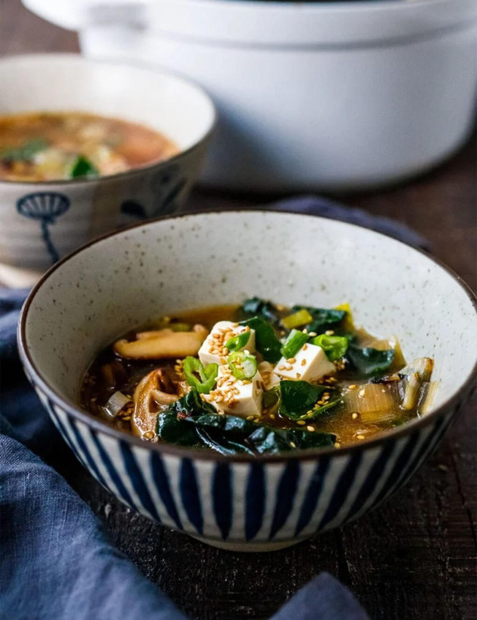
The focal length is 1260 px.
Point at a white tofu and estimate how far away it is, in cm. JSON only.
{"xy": [306, 365], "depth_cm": 44.7}
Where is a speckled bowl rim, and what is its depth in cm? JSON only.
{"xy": [215, 455], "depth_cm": 36.5}
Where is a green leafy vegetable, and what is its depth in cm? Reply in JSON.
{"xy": [237, 435], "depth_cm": 41.6}
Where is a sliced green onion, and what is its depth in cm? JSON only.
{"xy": [202, 372], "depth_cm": 44.6}
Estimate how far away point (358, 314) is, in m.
0.498
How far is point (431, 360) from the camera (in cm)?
45.4
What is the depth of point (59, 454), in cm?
47.7
